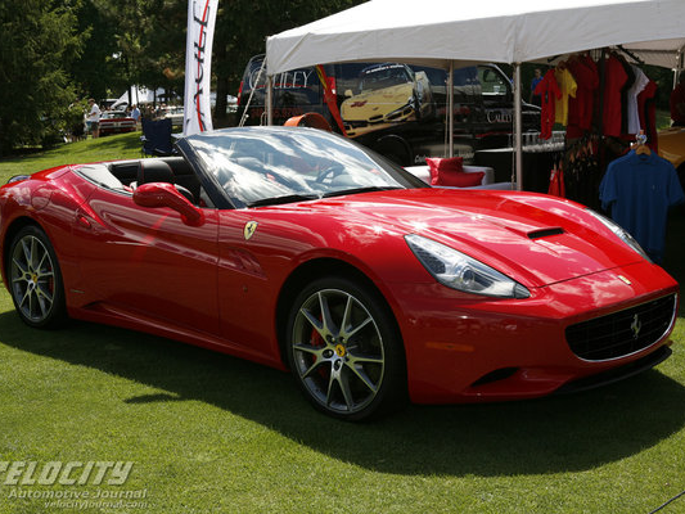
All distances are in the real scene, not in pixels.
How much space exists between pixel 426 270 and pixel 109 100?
2909 inches

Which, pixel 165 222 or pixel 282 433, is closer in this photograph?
pixel 282 433

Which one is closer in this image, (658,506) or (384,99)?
(658,506)

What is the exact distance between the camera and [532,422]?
362cm

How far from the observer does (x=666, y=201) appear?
6610mm

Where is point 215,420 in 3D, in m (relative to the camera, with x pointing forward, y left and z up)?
(3.74, 0.57, -0.74)

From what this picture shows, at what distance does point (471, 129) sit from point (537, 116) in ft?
5.01

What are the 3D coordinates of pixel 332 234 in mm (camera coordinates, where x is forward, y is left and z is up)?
(3638, 45, 99)

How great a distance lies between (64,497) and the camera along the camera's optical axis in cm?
299

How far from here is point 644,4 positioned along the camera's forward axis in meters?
6.72

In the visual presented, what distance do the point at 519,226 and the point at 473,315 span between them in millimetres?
725

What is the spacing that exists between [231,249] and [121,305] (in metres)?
1.08

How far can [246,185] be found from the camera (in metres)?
4.32

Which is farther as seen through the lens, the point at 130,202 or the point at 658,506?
the point at 130,202

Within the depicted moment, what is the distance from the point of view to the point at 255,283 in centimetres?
391

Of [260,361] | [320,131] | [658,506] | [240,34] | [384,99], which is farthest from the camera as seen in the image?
[240,34]

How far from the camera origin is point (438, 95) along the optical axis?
12891 millimetres

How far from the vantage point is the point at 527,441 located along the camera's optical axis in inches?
134

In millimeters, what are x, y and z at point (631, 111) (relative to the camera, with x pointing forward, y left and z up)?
(8646, -2994, 1511)

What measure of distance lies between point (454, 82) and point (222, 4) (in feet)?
51.6

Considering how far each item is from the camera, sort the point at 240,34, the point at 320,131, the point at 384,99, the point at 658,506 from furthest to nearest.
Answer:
1. the point at 240,34
2. the point at 384,99
3. the point at 320,131
4. the point at 658,506

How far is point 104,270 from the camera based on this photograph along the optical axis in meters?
4.77

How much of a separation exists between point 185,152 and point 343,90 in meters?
8.68
